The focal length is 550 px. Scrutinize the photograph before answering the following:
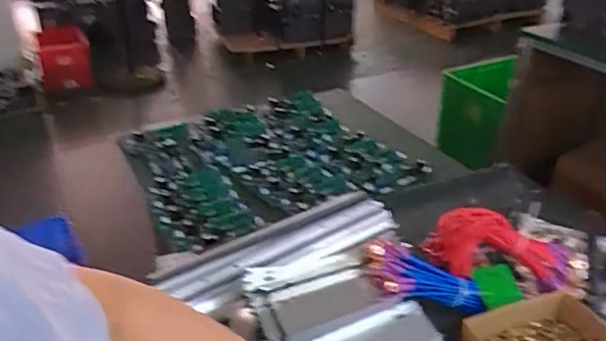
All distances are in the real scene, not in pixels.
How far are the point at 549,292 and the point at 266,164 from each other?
0.693 meters

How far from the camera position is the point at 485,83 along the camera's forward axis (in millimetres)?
2719

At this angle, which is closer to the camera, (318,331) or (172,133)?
(318,331)

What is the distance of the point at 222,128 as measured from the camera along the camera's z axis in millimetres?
1416

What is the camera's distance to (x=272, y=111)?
151.6 cm

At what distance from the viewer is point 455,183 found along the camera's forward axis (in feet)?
3.760

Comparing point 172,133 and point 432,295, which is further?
point 172,133

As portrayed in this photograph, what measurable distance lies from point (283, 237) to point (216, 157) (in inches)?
19.24

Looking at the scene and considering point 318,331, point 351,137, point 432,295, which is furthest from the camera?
point 351,137

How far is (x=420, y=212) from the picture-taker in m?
1.040

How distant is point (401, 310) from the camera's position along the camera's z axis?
767 millimetres

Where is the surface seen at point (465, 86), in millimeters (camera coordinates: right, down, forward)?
(702, -363, 2398)

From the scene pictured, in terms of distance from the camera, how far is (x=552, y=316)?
78.3cm

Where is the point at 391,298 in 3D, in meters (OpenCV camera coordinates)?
(0.120, 0.174, 0.752)

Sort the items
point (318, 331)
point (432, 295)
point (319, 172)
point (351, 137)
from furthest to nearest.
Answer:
point (351, 137) > point (319, 172) > point (432, 295) > point (318, 331)

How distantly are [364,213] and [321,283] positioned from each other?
0.237 metres

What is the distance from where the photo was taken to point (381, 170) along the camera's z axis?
1.278 meters

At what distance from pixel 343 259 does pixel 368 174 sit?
19.49 inches

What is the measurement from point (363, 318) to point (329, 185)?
1.574ft

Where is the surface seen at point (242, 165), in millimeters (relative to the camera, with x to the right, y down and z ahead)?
(-139, -12, 1282)

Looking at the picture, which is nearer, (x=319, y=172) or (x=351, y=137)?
(x=319, y=172)

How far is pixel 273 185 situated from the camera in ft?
3.980

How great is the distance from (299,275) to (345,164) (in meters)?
0.566
